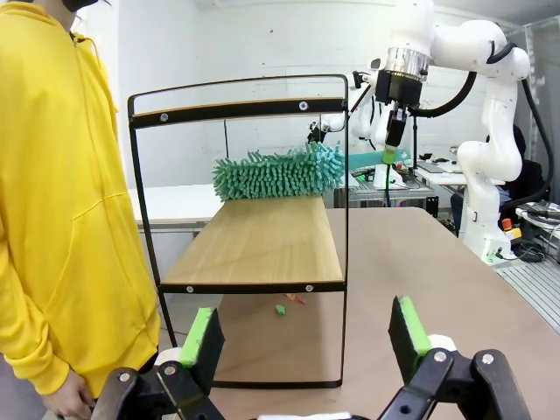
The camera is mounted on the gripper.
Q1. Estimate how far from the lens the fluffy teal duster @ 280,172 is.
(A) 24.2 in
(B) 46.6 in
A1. (A)

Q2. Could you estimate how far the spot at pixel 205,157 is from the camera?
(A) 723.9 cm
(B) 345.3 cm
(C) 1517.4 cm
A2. (B)

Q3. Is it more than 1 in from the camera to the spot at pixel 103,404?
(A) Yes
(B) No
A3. (A)

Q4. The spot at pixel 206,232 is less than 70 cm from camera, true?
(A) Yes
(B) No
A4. (A)

